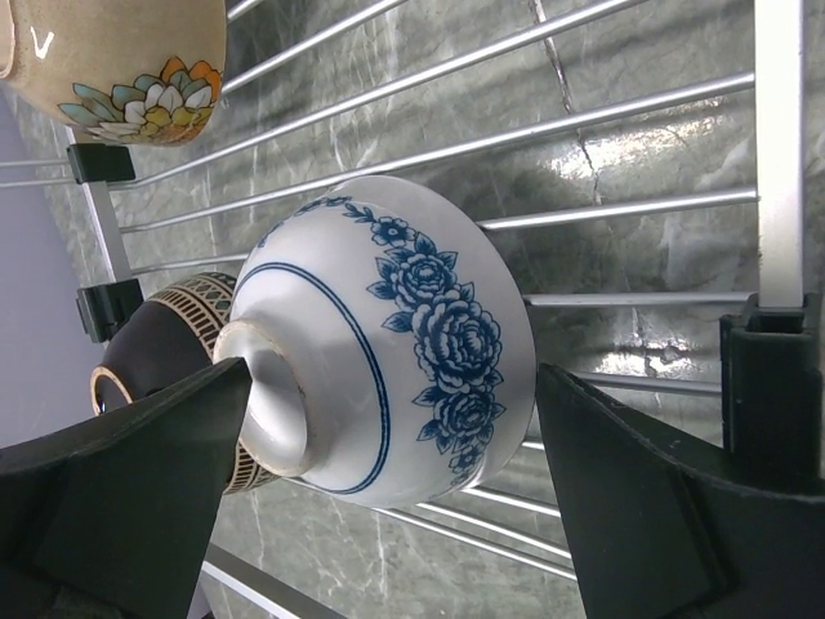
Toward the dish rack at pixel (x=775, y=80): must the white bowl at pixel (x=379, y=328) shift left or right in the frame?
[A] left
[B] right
B
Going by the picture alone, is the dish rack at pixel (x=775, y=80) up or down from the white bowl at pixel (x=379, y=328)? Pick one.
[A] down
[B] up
B
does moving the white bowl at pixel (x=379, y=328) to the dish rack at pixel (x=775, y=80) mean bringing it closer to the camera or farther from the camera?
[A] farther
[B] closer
B
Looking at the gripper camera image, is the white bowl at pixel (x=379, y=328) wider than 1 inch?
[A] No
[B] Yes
B
